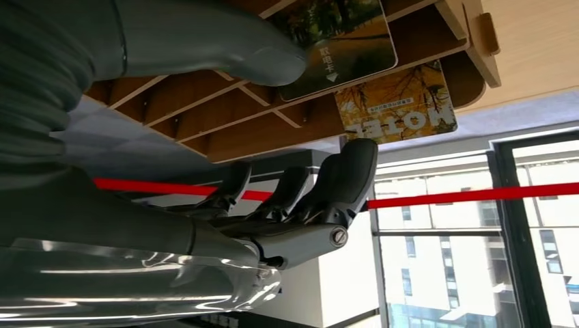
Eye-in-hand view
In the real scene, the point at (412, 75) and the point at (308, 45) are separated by 6.5 centimetres, point to point.
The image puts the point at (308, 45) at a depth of 13.8 centimetres.
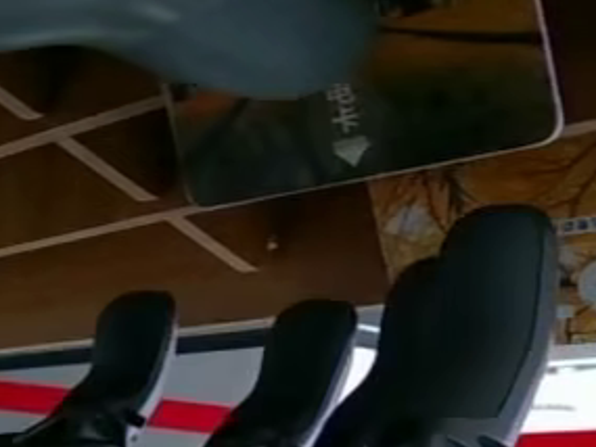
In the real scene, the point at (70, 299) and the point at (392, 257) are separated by 8.5 centimetres, point to point.
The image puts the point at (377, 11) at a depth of 12.6 centimetres.
